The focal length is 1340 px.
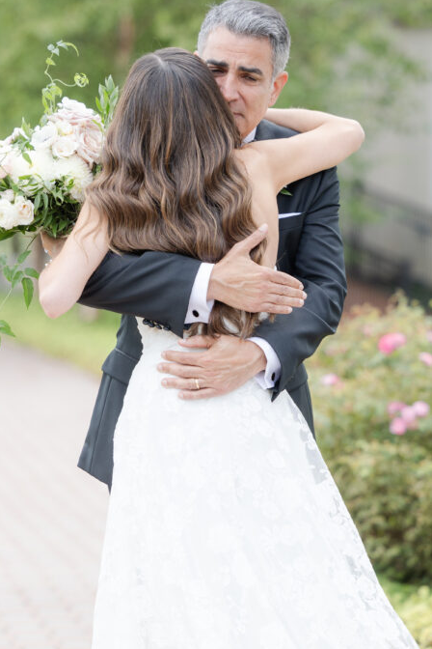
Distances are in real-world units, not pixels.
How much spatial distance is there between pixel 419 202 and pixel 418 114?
1295 millimetres

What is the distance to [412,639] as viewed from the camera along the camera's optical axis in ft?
11.3

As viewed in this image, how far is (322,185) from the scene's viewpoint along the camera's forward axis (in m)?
3.50

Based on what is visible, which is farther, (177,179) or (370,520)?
(370,520)

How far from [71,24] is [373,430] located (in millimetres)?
11362

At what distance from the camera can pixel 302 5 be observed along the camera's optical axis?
698 inches

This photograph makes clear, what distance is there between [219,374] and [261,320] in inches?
8.8

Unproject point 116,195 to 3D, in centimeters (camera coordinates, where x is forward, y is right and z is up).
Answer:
(311, -23, 30)

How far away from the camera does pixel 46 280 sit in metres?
3.15

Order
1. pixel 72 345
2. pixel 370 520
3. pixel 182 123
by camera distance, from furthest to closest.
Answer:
pixel 72 345, pixel 370 520, pixel 182 123

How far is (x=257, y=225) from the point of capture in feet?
10.5

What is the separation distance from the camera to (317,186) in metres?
3.50

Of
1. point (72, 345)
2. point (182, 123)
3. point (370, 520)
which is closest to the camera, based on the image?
point (182, 123)

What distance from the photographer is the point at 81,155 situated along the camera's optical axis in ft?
10.7

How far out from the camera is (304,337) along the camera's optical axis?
3.32m

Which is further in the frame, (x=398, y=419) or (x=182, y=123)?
(x=398, y=419)

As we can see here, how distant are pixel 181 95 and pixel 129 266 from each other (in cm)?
42

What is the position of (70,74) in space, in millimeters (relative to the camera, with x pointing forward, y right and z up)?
(18261, -1977, 3395)

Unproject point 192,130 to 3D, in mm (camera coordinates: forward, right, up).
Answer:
(3106, -55, 448)

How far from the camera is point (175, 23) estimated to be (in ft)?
58.4

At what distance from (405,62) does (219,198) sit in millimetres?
15009

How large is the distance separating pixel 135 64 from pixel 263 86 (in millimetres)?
400
